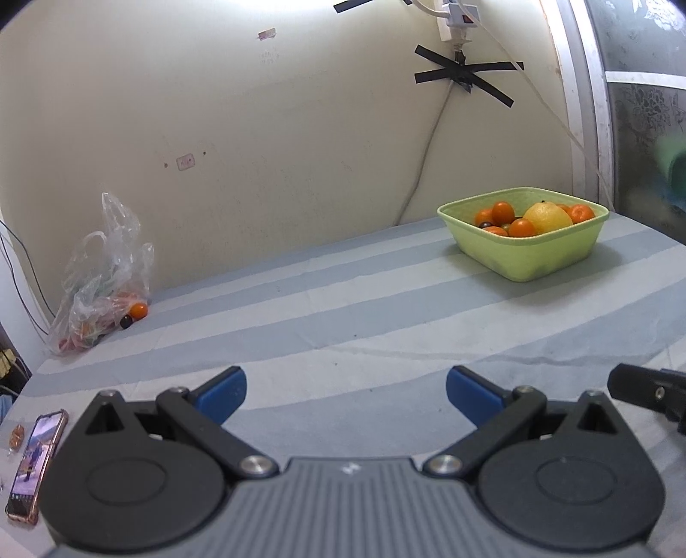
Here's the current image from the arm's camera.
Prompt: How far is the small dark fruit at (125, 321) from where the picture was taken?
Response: around 18.5 inches

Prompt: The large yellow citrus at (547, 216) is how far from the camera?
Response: around 11.3 inches

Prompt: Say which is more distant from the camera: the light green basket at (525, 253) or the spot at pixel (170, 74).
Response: the spot at pixel (170, 74)

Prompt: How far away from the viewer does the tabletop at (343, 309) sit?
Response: around 13.3 inches

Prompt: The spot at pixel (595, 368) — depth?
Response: around 7.1 inches

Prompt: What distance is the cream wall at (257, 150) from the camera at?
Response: around 19.4 inches

